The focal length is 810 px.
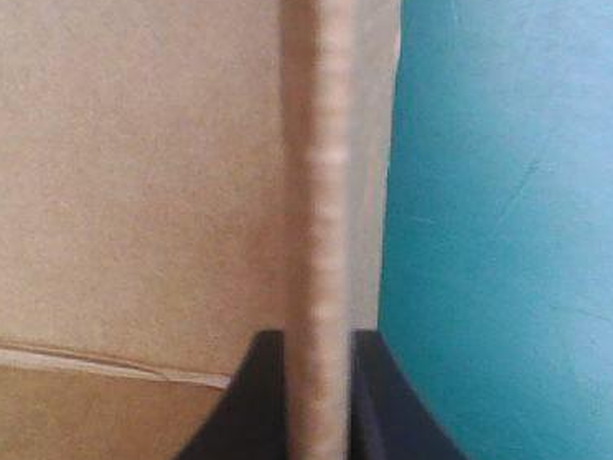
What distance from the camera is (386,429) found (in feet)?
0.299

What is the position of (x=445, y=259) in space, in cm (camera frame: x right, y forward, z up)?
(4.6, 26.9, -1.0)

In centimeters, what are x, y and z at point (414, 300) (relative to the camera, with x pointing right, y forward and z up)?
(3.6, 27.2, -2.3)

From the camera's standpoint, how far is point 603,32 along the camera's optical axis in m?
0.249

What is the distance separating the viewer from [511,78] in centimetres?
25.6

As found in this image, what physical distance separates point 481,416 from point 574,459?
0.103 feet

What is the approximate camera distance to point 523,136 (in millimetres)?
258

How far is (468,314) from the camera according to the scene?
0.884 ft

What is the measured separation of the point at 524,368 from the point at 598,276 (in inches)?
1.51

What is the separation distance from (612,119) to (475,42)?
0.049 metres

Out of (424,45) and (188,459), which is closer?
(188,459)

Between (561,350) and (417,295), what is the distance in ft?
0.159

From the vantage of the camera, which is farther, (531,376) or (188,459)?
(531,376)

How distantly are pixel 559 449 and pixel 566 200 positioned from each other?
0.265 ft

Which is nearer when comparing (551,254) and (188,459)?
(188,459)

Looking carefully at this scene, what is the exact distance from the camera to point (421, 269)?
0.270 metres

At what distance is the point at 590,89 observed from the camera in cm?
25.2

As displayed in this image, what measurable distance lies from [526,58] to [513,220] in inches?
2.03

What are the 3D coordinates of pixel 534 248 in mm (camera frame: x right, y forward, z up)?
(73, 263, -6)

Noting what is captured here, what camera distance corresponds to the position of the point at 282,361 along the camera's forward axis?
0.353 ft

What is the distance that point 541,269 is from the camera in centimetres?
26.3
